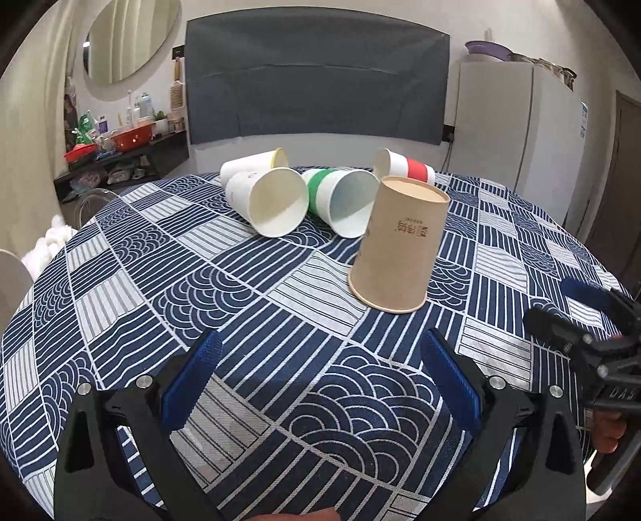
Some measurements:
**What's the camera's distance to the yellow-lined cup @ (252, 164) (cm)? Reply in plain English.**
Around 31cm.

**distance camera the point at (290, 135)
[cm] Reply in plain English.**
I'd say 93cm.

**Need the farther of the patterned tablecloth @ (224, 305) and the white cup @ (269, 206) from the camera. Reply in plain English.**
The white cup, by depth.

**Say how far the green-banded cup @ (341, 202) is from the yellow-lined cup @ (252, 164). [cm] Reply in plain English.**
About 13cm.

